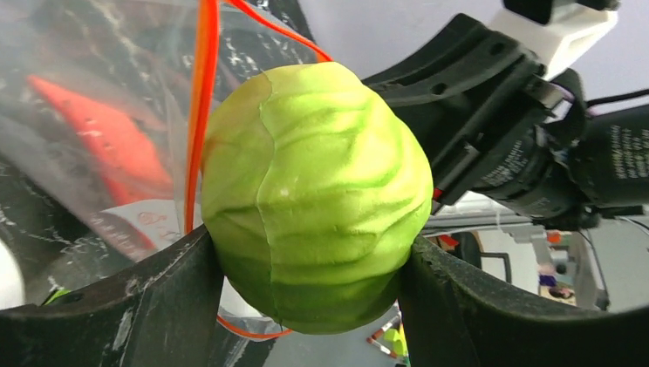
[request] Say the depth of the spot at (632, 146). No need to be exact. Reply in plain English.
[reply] Seen from the camera, the spot at (632, 146) lies at a depth of 8 inches.
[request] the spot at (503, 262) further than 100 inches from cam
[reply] No
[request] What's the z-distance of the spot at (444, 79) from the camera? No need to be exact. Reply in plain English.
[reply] Seen from the camera, the spot at (444, 79) lies at a depth of 7 inches.
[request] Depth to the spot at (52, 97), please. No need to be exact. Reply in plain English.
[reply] From the viewpoint of this photo, the spot at (52, 97) is 12 inches away.
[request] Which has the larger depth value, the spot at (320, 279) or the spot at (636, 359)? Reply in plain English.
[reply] In terms of distance to the camera, between the spot at (320, 279) and the spot at (636, 359) the larger belongs to the spot at (320, 279).
